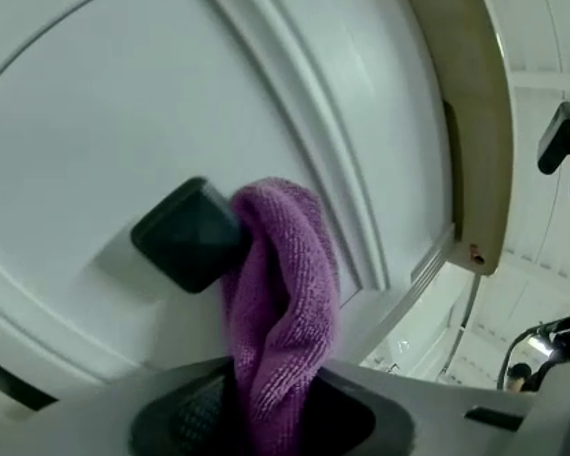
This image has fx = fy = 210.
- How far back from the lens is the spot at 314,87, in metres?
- 0.082 m
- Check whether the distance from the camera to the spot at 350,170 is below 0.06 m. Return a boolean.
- false
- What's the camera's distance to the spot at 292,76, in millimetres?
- 77 mm
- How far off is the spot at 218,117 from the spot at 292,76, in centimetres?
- 3.5 cm
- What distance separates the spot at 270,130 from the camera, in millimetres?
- 83 mm
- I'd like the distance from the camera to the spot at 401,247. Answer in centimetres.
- 14.9 cm
